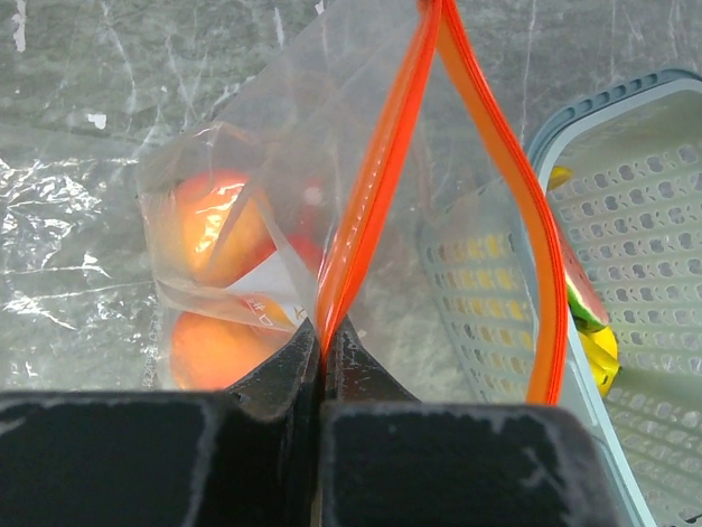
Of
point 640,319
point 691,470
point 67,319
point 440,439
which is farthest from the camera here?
point 640,319

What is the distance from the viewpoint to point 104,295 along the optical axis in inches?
12.20

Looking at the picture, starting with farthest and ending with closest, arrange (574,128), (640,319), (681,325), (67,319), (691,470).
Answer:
(640,319), (681,325), (691,470), (67,319), (574,128)

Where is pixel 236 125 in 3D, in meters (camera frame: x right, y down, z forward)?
(-0.092, -0.111, 0.352)

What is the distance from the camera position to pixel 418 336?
391 mm

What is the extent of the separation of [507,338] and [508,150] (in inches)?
7.65

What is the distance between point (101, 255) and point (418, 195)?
0.862ft

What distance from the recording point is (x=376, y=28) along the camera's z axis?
0.402m

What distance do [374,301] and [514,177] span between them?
0.231 meters

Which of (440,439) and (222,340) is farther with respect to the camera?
(222,340)

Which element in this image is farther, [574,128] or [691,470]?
[691,470]

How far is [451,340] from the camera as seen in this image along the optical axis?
1.317 feet

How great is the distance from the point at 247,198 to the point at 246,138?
55 mm

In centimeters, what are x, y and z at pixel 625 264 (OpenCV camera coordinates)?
(25.1, 0.1, 39.8)

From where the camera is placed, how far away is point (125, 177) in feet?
1.051

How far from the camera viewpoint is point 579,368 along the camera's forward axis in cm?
23.6

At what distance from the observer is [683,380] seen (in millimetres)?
377

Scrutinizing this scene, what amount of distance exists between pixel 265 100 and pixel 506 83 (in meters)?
0.249

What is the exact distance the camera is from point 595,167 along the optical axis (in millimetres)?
379

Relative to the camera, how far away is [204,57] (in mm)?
346

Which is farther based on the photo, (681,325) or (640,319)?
(640,319)

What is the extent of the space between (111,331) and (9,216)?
0.336 feet

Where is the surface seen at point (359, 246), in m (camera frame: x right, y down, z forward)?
(0.002, -0.004, 0.117)
